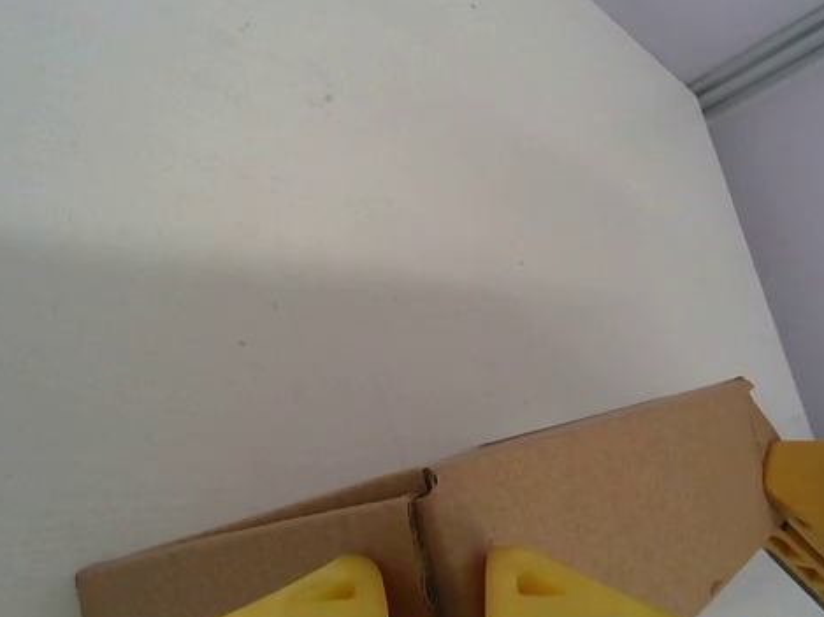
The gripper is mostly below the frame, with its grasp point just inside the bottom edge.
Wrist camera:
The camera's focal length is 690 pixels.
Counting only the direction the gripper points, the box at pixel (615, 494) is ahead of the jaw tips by 2.8cm.
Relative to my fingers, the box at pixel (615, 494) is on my right.
